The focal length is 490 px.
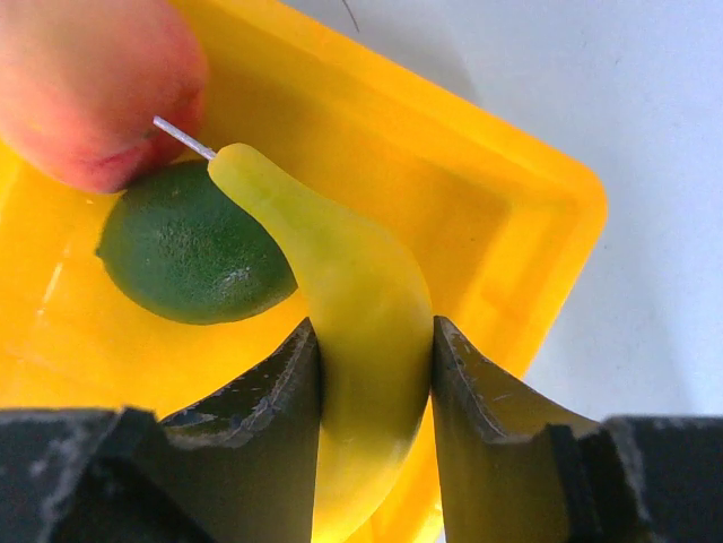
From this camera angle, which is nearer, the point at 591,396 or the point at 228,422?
the point at 228,422

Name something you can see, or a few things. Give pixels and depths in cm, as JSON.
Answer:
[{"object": "green fruit", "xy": [191, 255], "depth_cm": 17.7}]

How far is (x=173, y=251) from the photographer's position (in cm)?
17.7

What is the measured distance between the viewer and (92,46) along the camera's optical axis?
15.5 cm

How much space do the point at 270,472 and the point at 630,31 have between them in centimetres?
26.1

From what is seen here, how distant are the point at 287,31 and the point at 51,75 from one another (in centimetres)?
7.6

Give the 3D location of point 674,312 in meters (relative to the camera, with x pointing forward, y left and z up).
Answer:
(0.251, -0.167, -0.022)

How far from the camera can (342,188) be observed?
9.13 inches

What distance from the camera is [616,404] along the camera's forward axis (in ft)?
0.841

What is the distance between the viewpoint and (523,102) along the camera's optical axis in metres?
0.233

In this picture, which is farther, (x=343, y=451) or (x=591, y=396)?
(x=591, y=396)

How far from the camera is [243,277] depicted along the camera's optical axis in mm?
181

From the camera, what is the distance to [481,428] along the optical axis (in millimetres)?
71

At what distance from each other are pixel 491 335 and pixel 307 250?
0.112 m

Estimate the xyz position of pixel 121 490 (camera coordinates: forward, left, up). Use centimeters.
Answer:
(3.7, 1.8, -1.7)

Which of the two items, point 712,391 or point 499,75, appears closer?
point 499,75

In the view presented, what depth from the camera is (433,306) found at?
239 mm

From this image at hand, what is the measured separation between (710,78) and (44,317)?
346mm
